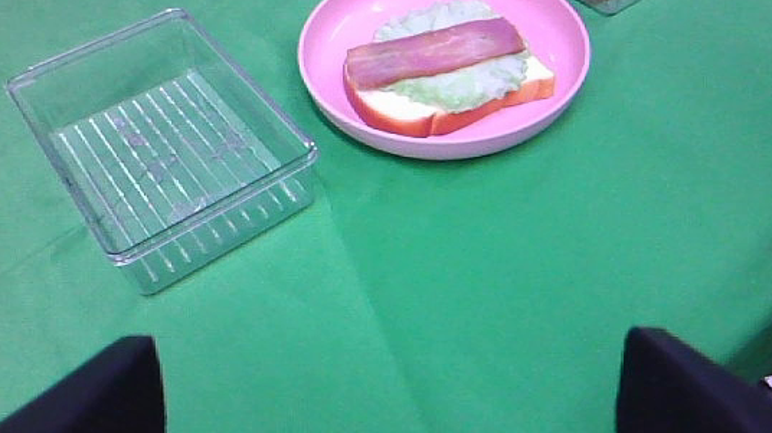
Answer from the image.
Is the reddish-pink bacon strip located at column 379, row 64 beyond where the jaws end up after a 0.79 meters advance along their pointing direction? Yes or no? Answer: no
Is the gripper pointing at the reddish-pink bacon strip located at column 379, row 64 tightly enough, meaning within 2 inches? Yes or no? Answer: yes
